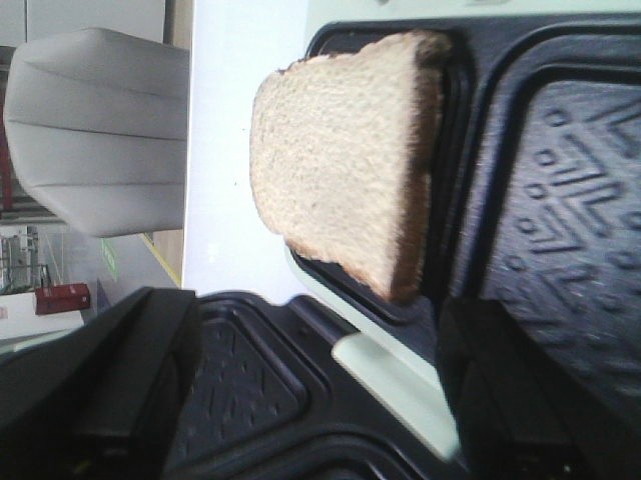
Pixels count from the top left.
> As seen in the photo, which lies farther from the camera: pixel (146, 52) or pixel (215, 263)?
pixel (146, 52)
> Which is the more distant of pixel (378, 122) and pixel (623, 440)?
pixel (378, 122)
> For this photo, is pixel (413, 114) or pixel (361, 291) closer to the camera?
pixel (413, 114)
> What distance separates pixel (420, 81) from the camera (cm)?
19
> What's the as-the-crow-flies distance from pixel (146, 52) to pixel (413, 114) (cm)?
108
